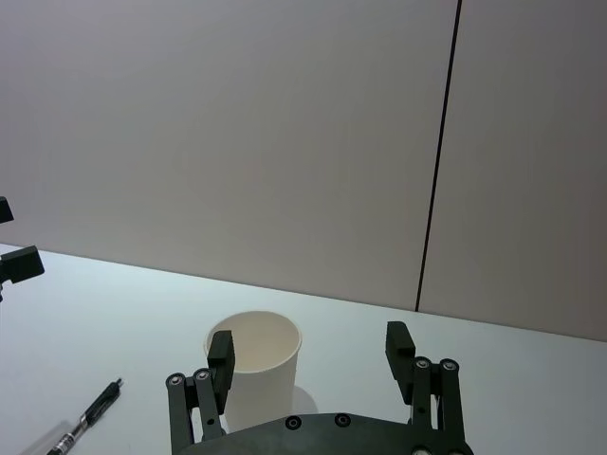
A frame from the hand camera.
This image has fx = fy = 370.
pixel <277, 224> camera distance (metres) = 0.57
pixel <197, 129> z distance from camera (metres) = 0.55
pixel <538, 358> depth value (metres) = 0.47
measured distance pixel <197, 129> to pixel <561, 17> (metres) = 0.46
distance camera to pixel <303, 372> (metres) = 0.46
